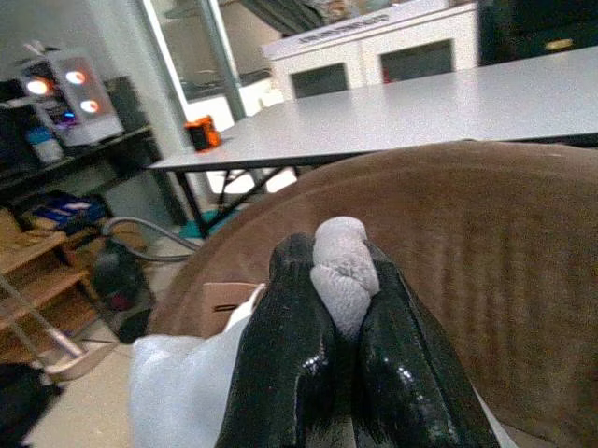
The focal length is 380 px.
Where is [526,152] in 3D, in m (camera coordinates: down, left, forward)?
(-0.092, -0.300, 0.498)

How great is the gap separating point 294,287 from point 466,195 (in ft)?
1.629

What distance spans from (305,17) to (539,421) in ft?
4.984

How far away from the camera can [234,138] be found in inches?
42.49

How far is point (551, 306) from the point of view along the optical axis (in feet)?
1.396

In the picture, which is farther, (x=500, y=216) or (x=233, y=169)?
(x=233, y=169)

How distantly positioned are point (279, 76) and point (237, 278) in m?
1.021

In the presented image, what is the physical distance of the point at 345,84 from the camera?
128.9 centimetres

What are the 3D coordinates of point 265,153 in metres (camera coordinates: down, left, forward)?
(-0.156, 0.079, 0.864)

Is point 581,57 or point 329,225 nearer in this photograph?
point 329,225

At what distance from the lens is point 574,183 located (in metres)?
0.435

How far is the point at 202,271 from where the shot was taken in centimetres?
59.8

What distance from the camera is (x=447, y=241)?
0.513 m

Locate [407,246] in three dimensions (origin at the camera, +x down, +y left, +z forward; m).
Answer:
(0.036, -0.155, 0.542)

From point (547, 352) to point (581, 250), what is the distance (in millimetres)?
124

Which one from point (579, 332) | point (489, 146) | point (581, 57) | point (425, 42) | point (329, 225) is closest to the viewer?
point (329, 225)

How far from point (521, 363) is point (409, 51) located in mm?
972

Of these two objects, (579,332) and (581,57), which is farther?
(581,57)

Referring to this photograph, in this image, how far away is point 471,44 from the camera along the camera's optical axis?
105.0 cm

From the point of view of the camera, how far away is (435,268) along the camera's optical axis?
0.520 metres

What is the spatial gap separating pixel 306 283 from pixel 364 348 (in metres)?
0.015

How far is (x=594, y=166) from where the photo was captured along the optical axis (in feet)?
1.438

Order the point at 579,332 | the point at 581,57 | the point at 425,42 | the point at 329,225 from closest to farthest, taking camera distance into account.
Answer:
the point at 329,225
the point at 579,332
the point at 581,57
the point at 425,42
